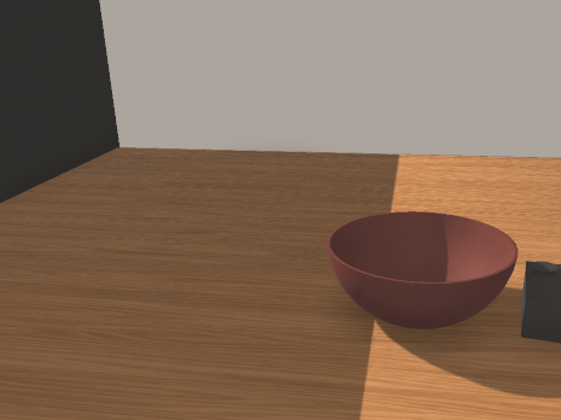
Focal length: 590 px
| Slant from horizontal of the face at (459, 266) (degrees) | 50 |
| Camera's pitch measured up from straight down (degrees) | 71 |
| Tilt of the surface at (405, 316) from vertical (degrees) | 35 |
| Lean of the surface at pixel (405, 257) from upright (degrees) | 39 |
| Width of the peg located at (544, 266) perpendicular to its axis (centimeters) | 2.7 |
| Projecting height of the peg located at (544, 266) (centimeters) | 0.6 |
